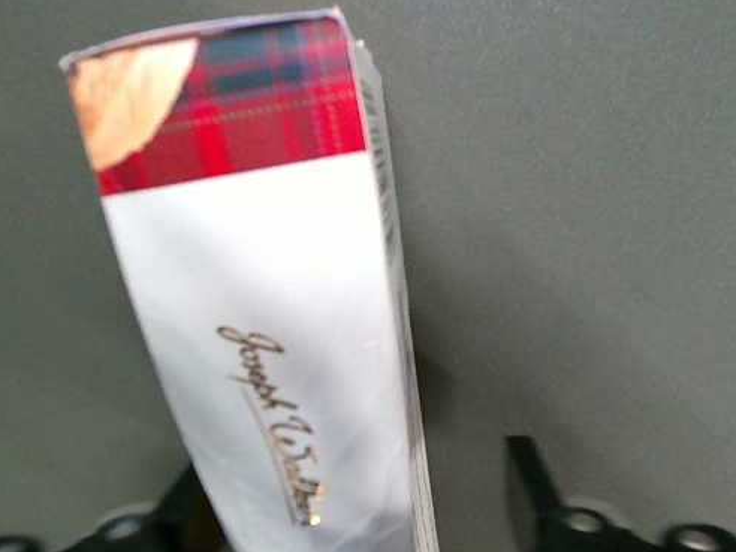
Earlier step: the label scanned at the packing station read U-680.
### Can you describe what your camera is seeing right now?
A white box with a red tartan end and gold script lettering is on a plain grey surface, with dark gripper parts showing along the bottom edge.

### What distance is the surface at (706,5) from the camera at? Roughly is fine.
139 mm

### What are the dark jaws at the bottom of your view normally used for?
Gripping and holding objects.

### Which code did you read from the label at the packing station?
The label read U-680.

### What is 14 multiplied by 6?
84

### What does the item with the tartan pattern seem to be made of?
It seems to be made of thin cardboard.

